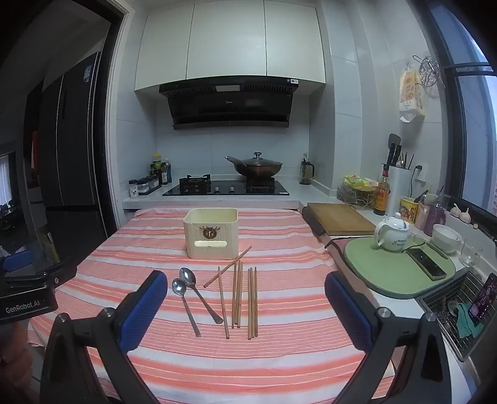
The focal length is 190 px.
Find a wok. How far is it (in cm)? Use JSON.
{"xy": [256, 167], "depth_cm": 109.1}
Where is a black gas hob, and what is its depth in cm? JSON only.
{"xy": [190, 185], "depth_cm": 119.3}
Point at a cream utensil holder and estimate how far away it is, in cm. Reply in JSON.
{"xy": [211, 229], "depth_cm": 53.2}
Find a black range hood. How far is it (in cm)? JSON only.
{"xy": [221, 100], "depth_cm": 114.4}
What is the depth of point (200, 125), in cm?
130.7
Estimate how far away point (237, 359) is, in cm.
26.1
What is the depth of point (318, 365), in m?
0.236
